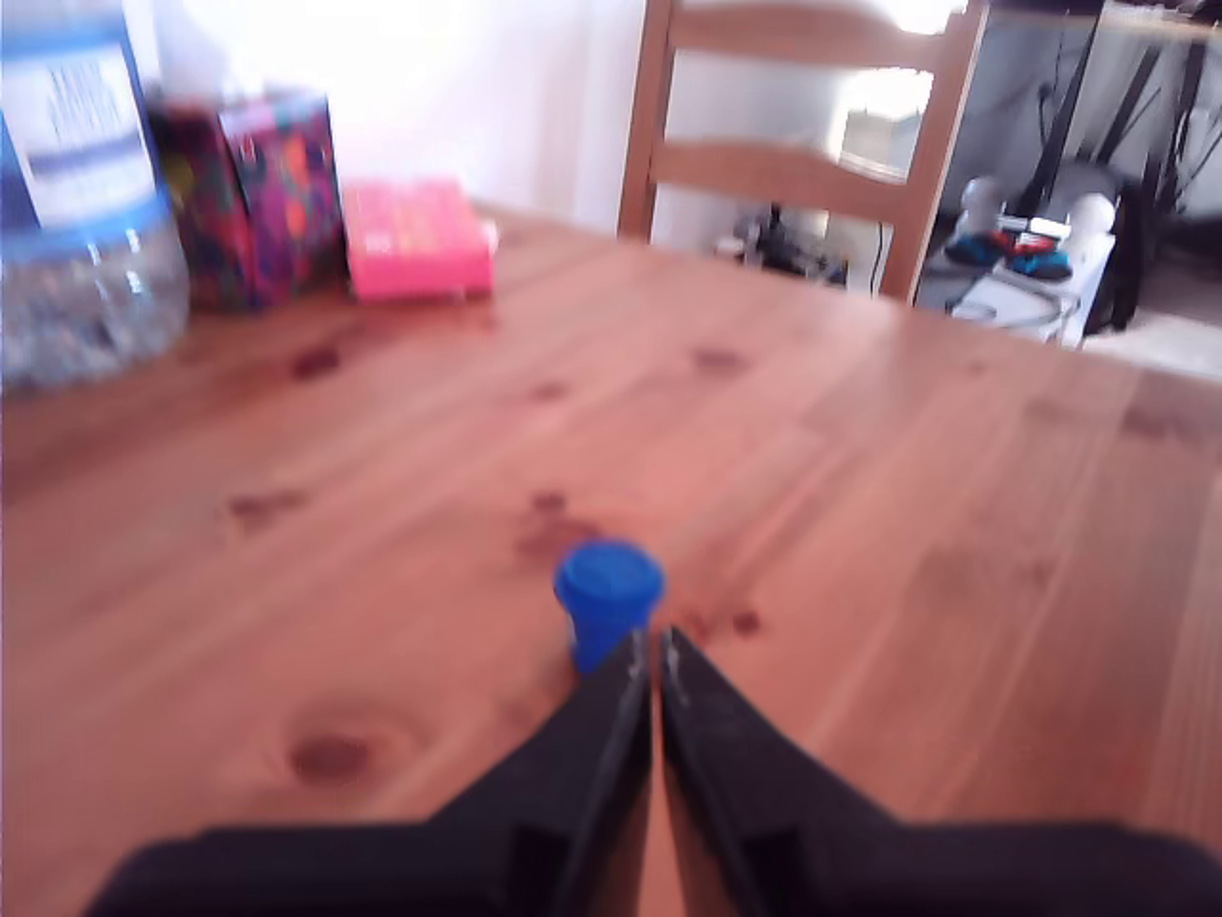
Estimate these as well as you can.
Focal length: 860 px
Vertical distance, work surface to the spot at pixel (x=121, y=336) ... 2 cm
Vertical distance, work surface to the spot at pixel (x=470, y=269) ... 2 cm
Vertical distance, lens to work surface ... 22 cm
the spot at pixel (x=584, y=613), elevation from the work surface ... 3 cm
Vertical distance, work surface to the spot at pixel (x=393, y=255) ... 3 cm
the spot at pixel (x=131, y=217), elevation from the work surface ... 8 cm
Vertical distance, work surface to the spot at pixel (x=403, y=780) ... 0 cm
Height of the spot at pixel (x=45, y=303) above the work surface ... 5 cm
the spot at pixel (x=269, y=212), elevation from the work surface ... 6 cm
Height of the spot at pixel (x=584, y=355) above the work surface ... 0 cm
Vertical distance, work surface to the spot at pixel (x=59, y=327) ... 3 cm
